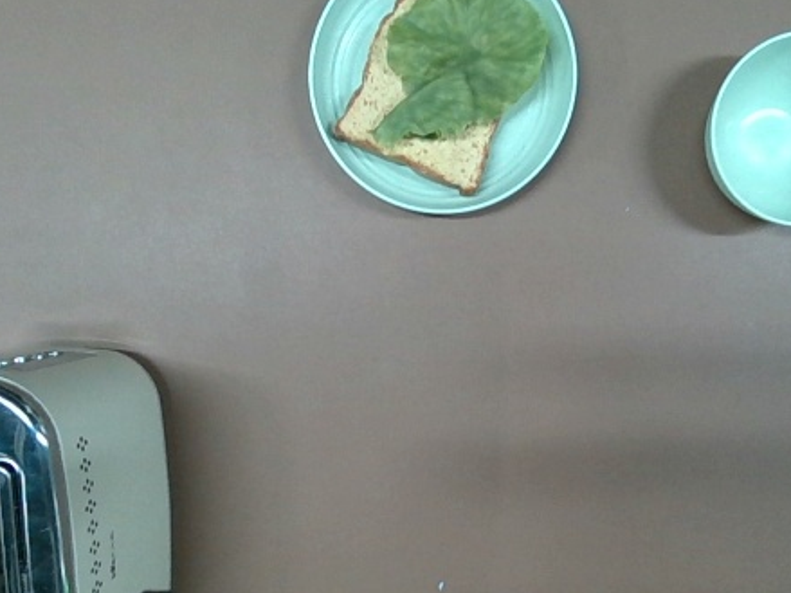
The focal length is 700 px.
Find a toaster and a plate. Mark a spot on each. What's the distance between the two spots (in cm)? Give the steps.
Toaster: at (24, 458), depth ~ 39.0 cm
Plate: at (534, 128), depth ~ 52.9 cm
Gap in the image plane ~ 38.6 cm
Depth gap = 52.9 - 39.0 = 13.9 cm
Distance = sqrt(gap in the image plane**2 + depth gap**2) = sqrt(38.6**2 + 13.9**2) = 41.0 cm
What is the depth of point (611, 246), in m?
0.55
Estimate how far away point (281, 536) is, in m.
0.58
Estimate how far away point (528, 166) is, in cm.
52.9
